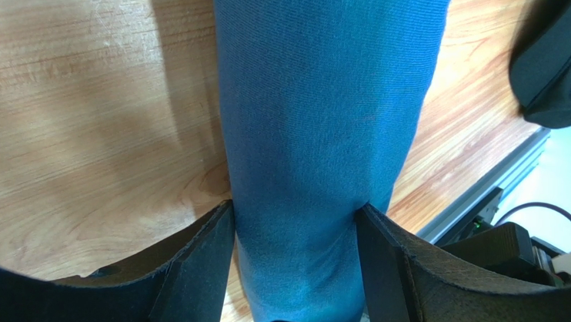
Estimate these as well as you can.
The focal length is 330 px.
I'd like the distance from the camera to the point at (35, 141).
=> approximately 10 centimeters
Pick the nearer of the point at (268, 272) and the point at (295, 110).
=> the point at (295, 110)
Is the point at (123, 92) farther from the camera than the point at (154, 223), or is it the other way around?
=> the point at (154, 223)
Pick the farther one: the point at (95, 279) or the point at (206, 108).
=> the point at (206, 108)
